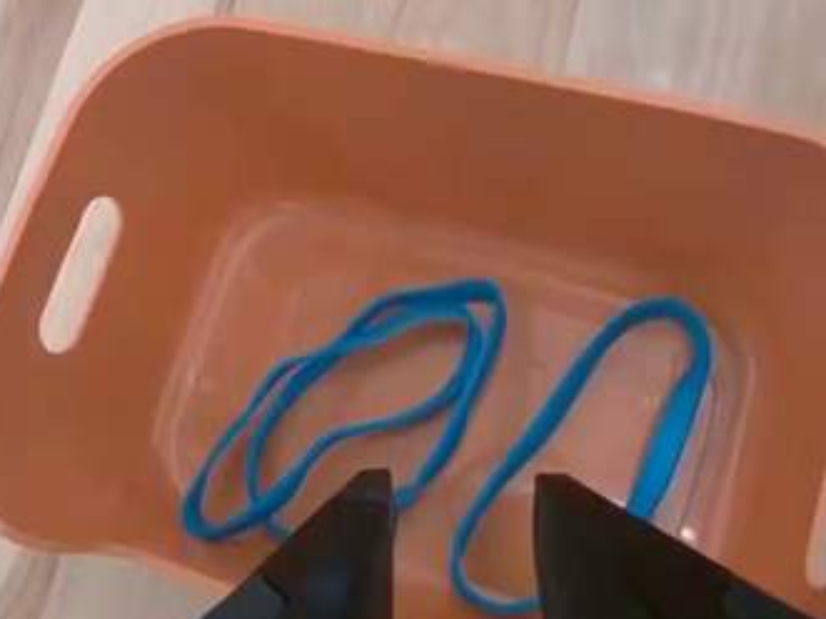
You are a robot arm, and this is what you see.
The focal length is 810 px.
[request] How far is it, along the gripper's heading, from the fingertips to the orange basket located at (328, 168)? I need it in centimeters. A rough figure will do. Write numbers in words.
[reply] Nine centimetres.
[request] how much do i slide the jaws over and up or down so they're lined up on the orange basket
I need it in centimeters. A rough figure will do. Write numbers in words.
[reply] Two centimetres left; three centimetres up.
